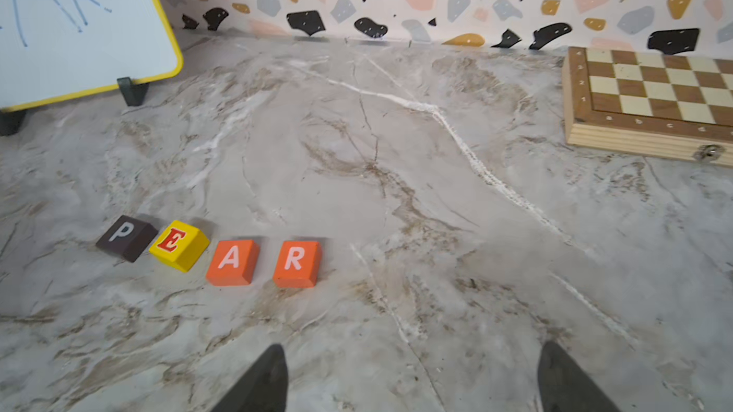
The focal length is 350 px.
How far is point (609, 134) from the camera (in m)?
0.327
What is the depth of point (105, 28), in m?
0.393
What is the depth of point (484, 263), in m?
0.277
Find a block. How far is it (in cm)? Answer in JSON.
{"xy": [179, 245], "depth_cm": 28.0}
